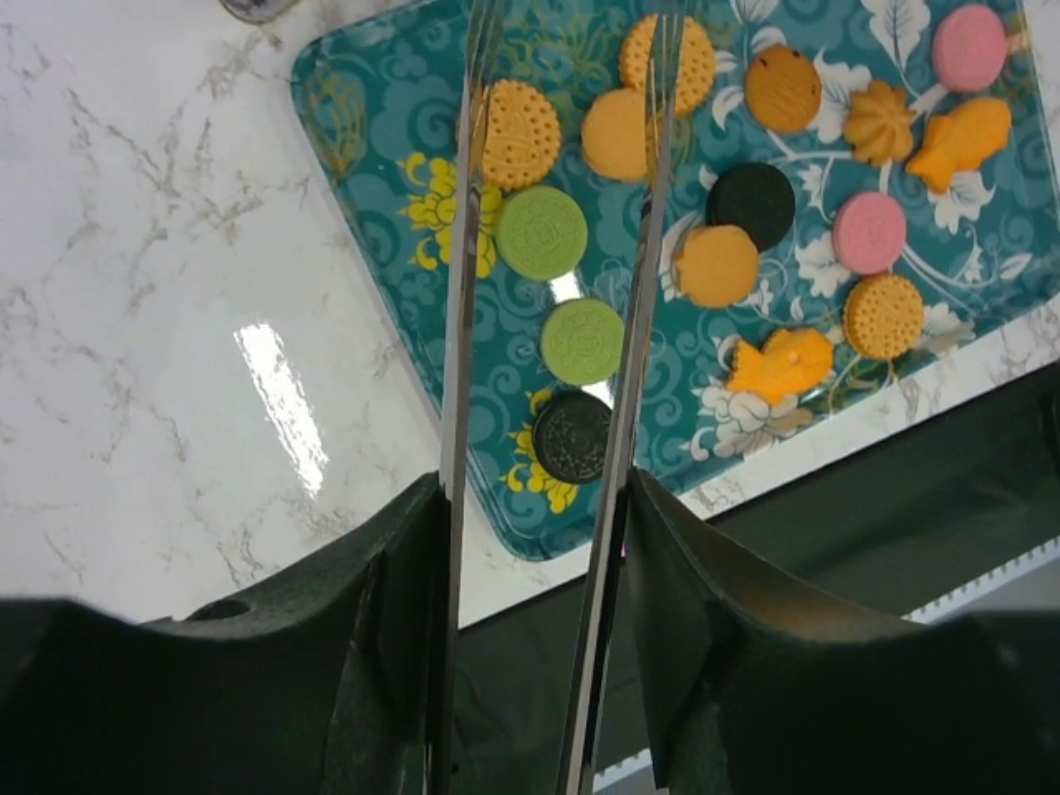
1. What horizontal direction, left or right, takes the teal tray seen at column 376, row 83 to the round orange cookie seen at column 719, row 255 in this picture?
right
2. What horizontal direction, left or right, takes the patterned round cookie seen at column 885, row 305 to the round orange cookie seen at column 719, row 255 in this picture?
left
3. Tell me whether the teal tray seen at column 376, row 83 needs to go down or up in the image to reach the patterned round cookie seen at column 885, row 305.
down
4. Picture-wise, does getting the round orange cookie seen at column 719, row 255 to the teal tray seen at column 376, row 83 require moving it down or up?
up
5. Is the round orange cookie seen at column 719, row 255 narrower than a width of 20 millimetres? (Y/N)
N
